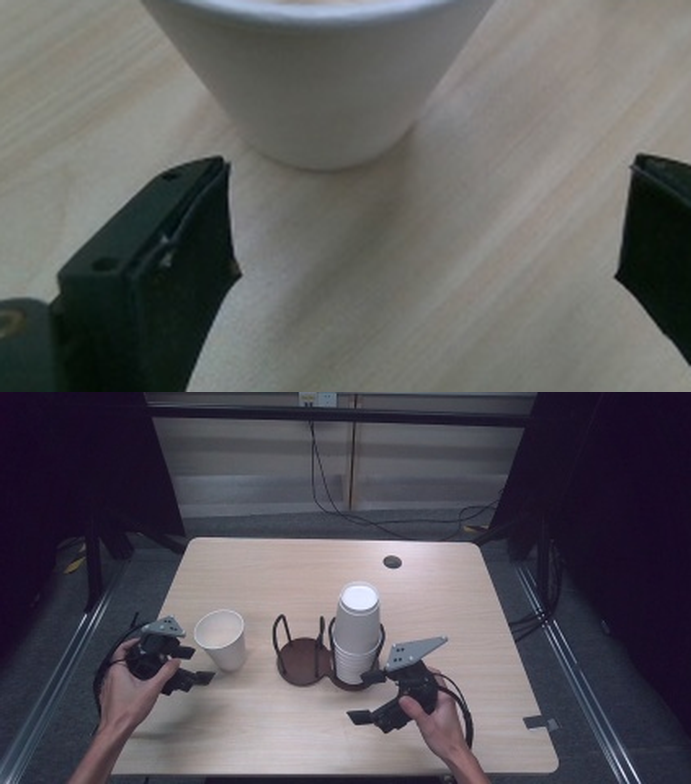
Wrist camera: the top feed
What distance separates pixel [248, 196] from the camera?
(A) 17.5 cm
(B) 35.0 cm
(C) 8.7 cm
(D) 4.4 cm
(A)
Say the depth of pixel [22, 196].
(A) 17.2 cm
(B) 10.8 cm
(A)
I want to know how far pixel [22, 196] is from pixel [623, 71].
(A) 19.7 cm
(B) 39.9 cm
(A)
